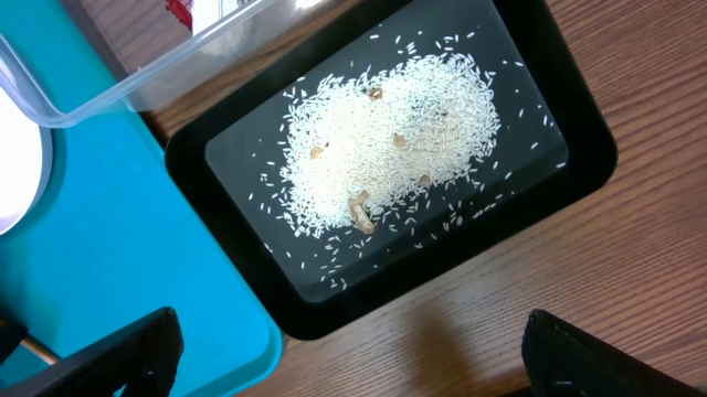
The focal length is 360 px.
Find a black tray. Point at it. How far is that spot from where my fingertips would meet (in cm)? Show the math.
Where the fingertips would meet: pixel (349, 328), depth ≈ 9.5 cm
Black tray: pixel (310, 308), depth ≈ 31.4 cm
Ahead = object depth − fingertip depth = 31.4 − 9.5 = 21.9 cm
Right of the fingertips ≈ -3.4 cm
Down from the fingertips ≈ 6.3 cm
Total distance = √(ahead² + right² + down²) = √(21.9² + (-3.4)² + 6.3²) = 23.0 cm
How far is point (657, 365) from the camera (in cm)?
31.5
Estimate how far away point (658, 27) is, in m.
0.255
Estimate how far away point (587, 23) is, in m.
0.257
